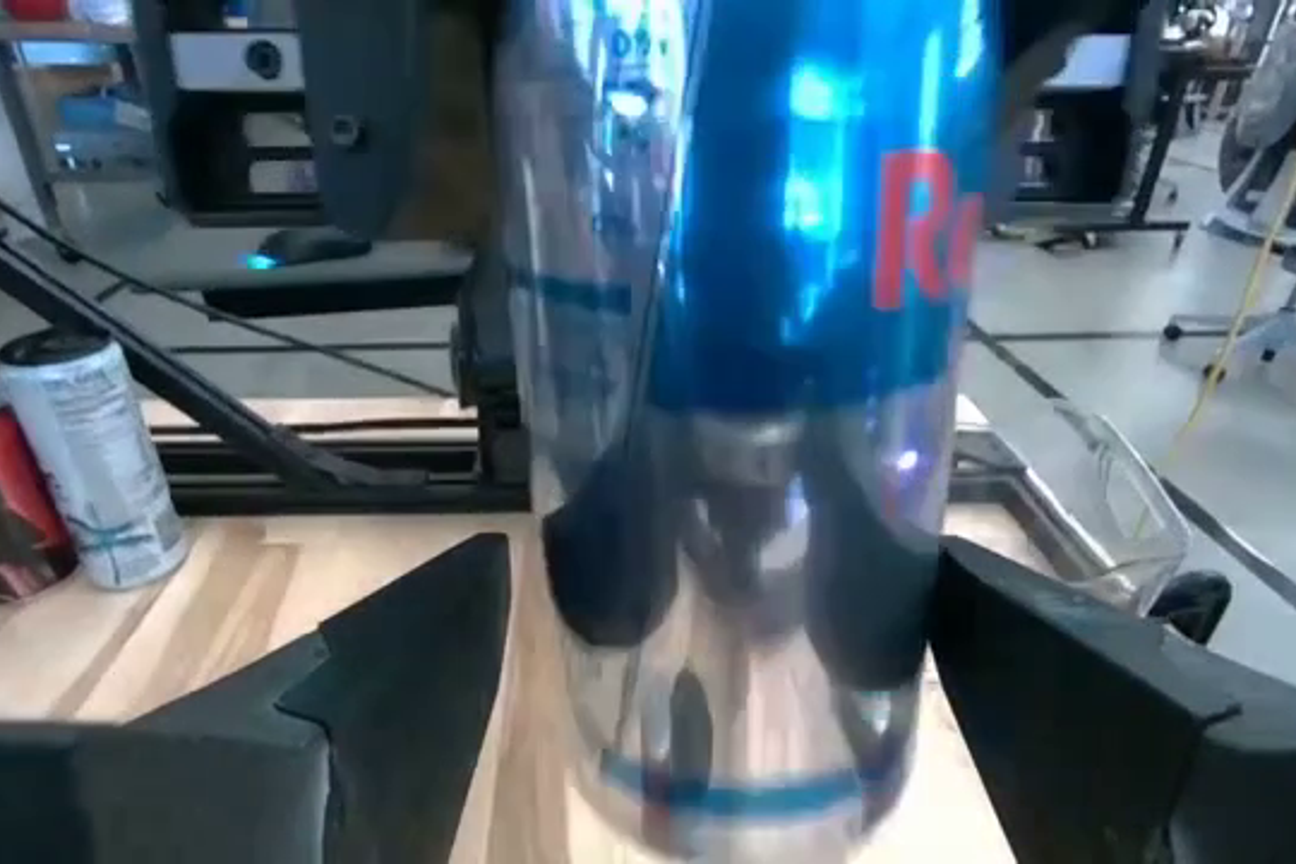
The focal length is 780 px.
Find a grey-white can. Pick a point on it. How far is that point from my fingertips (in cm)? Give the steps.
Where the fingertips would meet: pixel (718, 570), depth ≈ 10.9 cm
Grey-white can: pixel (63, 373), depth ≈ 41.3 cm
Forward = object depth − fingertip depth = 41.3 − 10.9 = 30.4 cm
Right of the fingertips ≈ -32.2 cm
Down from the fingertips ≈ -5.3 cm
Total distance = √(forward² + right² + down²) = √(30.4² + (-32.2)² + (-5.3)²) = 44.6 cm
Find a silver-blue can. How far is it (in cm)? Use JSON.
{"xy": [745, 140], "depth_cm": 6.9}
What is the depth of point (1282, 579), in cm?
183.2
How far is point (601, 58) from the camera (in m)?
0.068
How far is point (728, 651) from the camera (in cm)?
8.4
